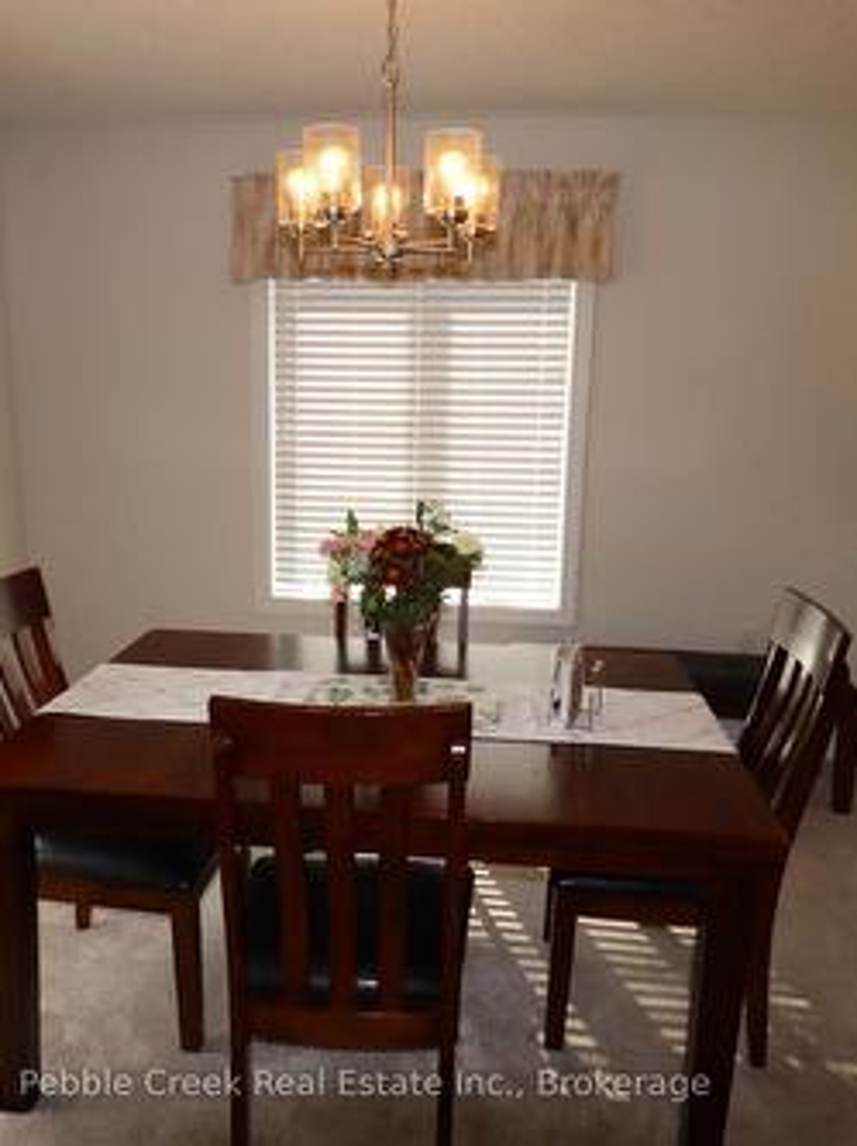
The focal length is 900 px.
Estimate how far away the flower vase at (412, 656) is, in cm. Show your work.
Opposite edges: (409, 621), (409, 703)
Real span ≈ 18.6 cm
Apparent span = 703 - 621 = 82 px
Depth = focal length · real span / apparent span = 900 · 18.6 / 82 = 204.1 cm
